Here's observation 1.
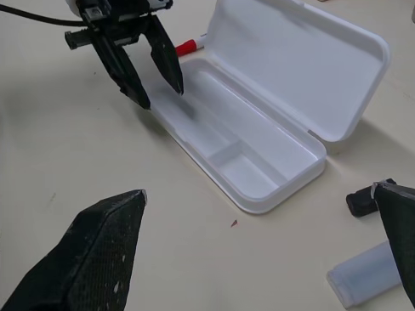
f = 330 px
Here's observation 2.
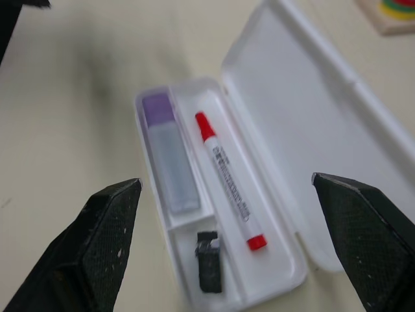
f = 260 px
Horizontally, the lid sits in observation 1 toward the right.
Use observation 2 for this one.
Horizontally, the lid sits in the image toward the right.
